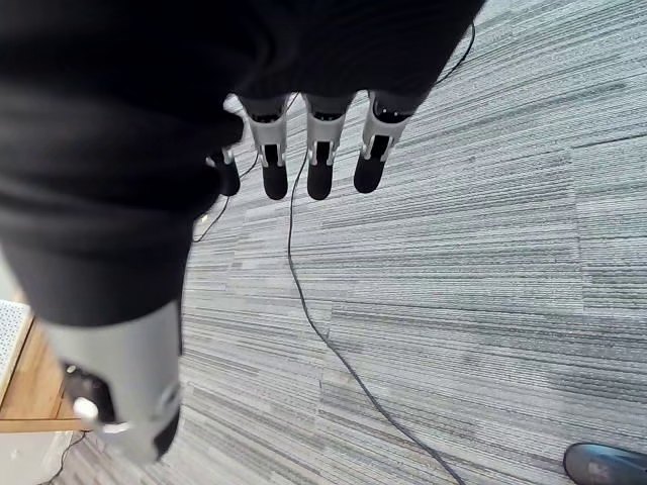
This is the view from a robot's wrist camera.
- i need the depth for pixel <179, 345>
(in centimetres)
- 7.8 centimeters
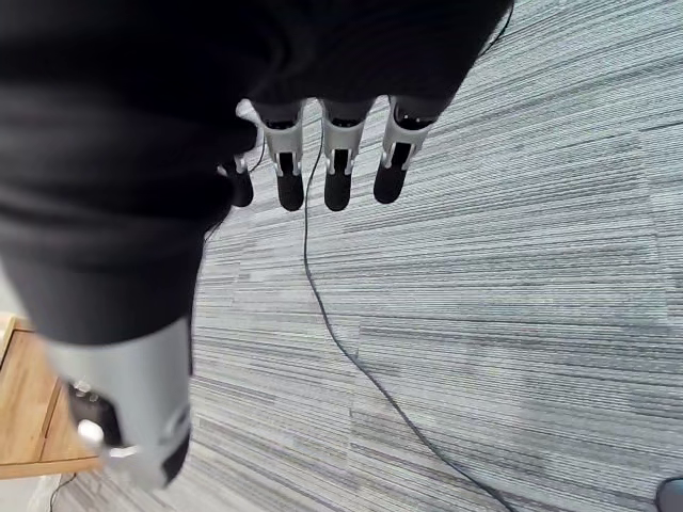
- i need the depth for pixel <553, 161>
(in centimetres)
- 57.0 centimeters
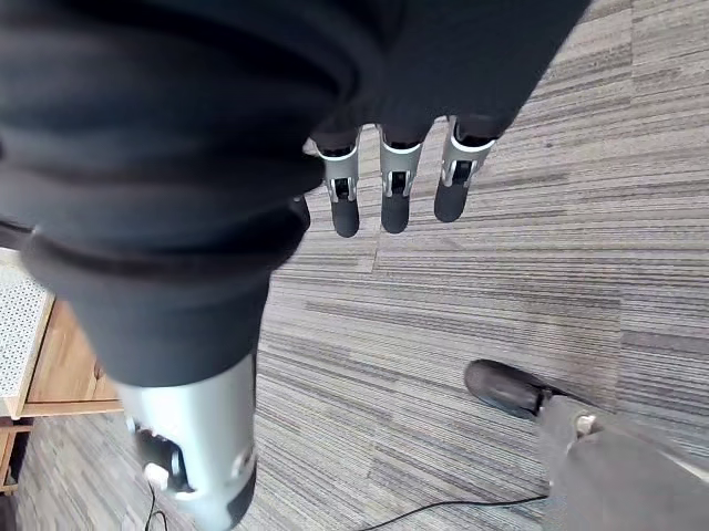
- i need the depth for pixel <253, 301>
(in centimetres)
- 7.0 centimeters
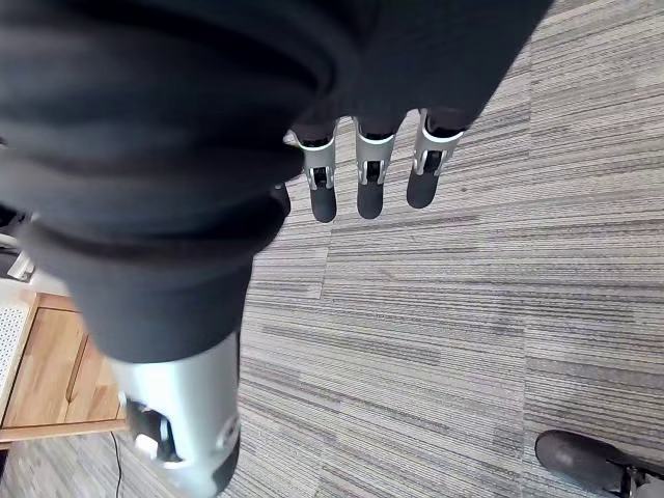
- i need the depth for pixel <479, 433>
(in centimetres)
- 53.2 centimeters
